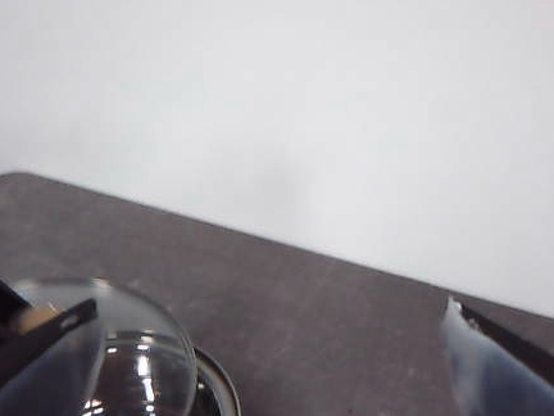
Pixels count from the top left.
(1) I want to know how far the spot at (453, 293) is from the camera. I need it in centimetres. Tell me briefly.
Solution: The estimated depth of the spot at (453, 293) from the camera is 89.7 cm.
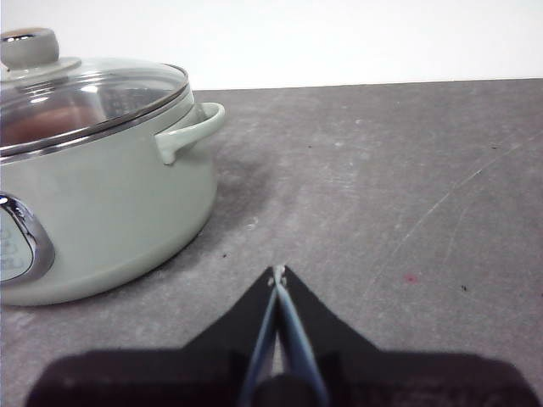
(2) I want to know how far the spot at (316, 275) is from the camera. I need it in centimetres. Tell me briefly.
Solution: The estimated depth of the spot at (316, 275) from the camera is 31.2 cm.
